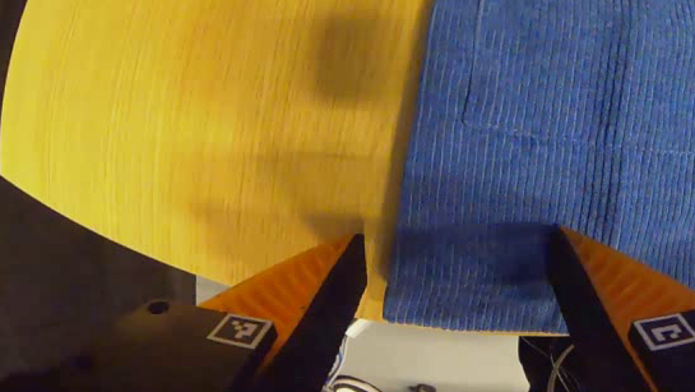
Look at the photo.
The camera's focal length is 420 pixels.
**Question:** Is the surface at [412, 239] or is the surface at [267, 335] the farther one from the camera?
**Answer:** surface at [412, 239]

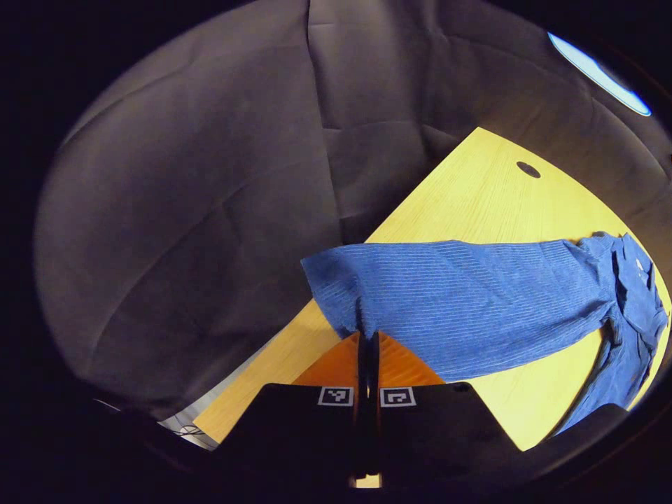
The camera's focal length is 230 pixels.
**Question:** Is the surface at [268, 273] or is the surface at [380, 382] the farther one from the camera?
**Answer:** surface at [268, 273]

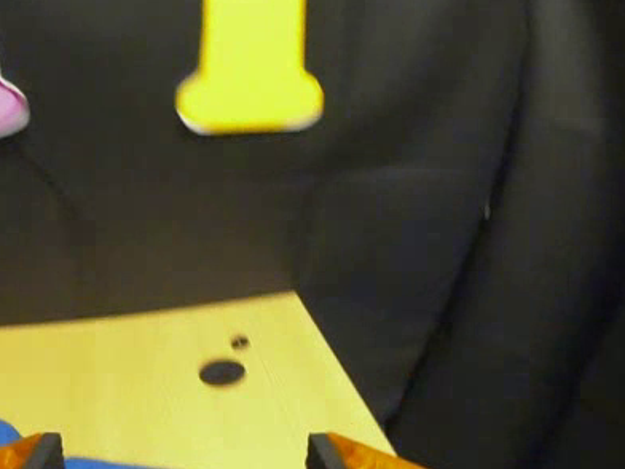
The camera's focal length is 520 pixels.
**Question:** Is the surface at [444, 166] or is the surface at [10, 434] the farther one from the camera?
**Answer:** surface at [444, 166]

